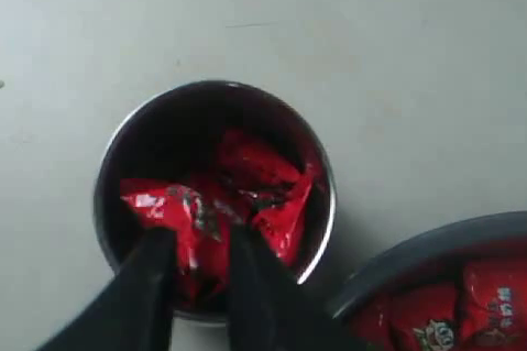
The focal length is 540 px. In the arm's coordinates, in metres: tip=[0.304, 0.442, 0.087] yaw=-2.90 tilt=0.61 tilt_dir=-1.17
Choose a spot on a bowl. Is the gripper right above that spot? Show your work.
Bowl: pixel (175, 131)
Where the gripper would land: (208, 263)
Error right in the image ≈ -0.014 m
Error up in the image ≈ 0.040 m
Image right, in the arm's axes = (cos(yaw), sin(yaw)) = (cos(-2.90), sin(-2.90)) = (-0.971, -0.239)
Image up, in the arm's axes = (-sin(yaw), cos(yaw)) = (0.239, -0.971)
Move = error right × image right + error up × image up = -0.014 × (-0.971, -0.239) + 0.040 × (0.239, -0.971) = (0.023, -0.035) m
New position = tip + move = (0.304, 0.442) + (0.023, -0.035) = (0.327, 0.407) m
Distance to move = √(0.023² + (-0.035)²) = 0.042 m
Lined up (within 0.02 m)? 0.042 ≥ 0.02, so no
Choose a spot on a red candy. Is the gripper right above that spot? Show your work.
Red candy: pixel (502, 286)
Where the gripper would land: (208, 263)
Error right in the image ≈ 0.096 m
Error up in the image ≈ -0.006 m
Image right, in the arm's axes = (cos(yaw), sin(yaw)) = (cos(-2.90), sin(-2.90)) = (-0.971, -0.239)
Image up, in the arm's axes = (-sin(yaw), cos(yaw)) = (0.239, -0.971)
Move = error right × image right + error up × image up = 0.096 × (-0.971, -0.239) + (-0.006) × (0.239, -0.971) = (-0.095, -0.017) m
New position = tip + move = (0.304, 0.442) + (-0.095, -0.017) = (0.209, 0.425) m
Distance to move = √((-0.095)² + (-0.017)²) = 0.097 m
Lined up (within 0.02 m)? 0.097 ≥ 0.02, so no
